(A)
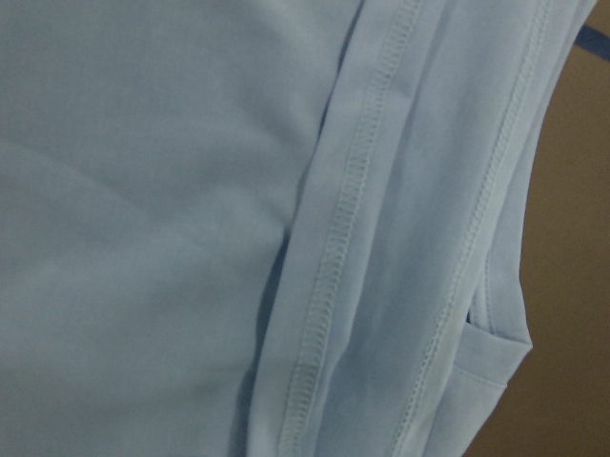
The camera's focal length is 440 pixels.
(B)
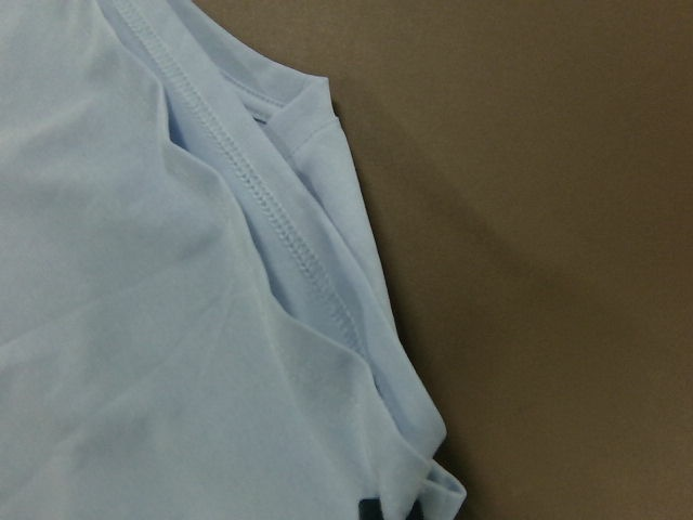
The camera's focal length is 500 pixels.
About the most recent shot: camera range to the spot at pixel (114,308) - 0.217 meters
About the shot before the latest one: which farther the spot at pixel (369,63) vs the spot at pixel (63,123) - The spot at pixel (369,63)
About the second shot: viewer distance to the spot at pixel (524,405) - 0.187 meters
